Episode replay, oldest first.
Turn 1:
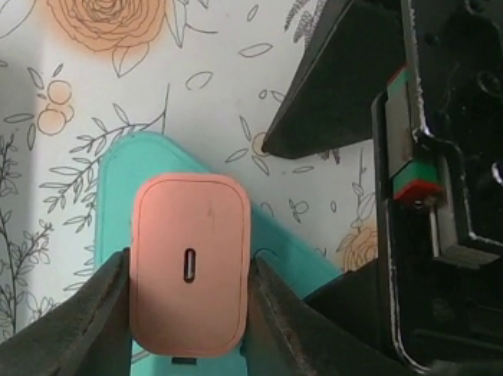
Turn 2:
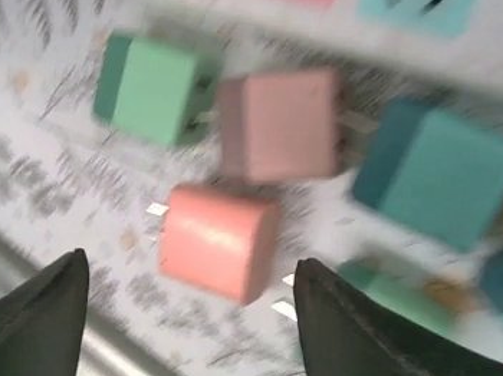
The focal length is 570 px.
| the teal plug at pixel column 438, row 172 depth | 18.9 cm |
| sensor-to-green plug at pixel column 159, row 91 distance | 23.0 cm |
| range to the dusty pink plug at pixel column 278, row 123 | 21.0 cm |
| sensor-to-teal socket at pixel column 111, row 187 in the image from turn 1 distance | 17.0 cm |
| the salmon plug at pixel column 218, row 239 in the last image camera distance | 22.4 cm |
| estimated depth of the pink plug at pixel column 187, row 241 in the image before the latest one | 12.8 cm |
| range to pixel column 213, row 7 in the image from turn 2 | 21.2 cm |
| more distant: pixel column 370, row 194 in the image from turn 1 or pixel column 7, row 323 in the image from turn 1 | pixel column 370, row 194 in the image from turn 1 |
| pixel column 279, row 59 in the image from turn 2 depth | 23.5 cm |
